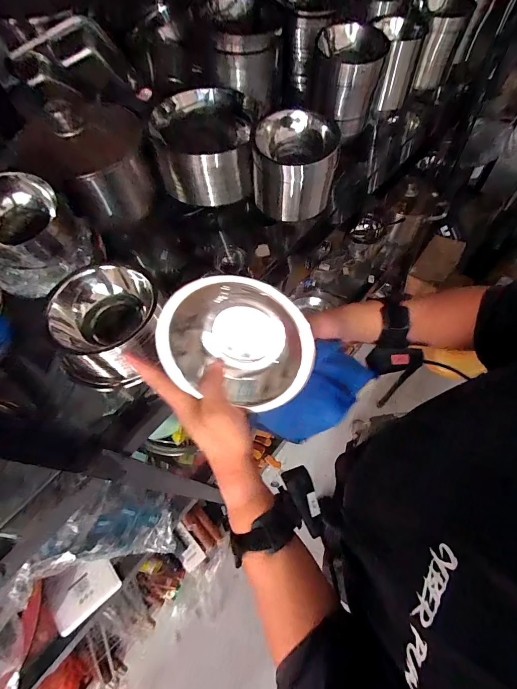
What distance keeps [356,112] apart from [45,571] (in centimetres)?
104.1

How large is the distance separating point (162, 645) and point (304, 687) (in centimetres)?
137.3

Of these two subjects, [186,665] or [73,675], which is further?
[186,665]

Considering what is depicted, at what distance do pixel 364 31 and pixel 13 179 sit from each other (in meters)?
0.614

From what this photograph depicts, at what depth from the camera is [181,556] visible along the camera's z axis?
1104 millimetres

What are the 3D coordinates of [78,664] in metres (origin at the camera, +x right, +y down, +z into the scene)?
(-0.545, 1.009, 1.053)

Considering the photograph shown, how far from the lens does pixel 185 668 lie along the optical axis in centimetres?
121.8

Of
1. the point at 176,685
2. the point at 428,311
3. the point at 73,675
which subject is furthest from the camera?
the point at 176,685

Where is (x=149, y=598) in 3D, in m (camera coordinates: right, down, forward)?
(-0.340, 0.837, 1.078)

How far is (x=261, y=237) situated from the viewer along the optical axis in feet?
3.423

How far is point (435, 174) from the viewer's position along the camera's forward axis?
1157 millimetres

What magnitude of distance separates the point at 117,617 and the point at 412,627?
1191 mm

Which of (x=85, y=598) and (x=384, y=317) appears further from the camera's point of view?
(x=85, y=598)

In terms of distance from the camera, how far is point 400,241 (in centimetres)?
111.3

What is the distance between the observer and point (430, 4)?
0.645 meters

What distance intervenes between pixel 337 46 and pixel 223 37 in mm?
206

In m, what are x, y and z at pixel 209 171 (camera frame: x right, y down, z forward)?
(-0.073, -0.294, 0.583)

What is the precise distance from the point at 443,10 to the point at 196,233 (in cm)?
78.2

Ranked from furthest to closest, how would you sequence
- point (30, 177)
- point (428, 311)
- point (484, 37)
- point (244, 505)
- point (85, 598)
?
point (484, 37) > point (85, 598) > point (30, 177) > point (428, 311) > point (244, 505)

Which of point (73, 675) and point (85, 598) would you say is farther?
point (73, 675)

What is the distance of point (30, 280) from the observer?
1.576ft

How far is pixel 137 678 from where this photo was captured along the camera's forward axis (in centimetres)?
113.6

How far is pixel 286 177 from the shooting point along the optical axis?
49.8 centimetres
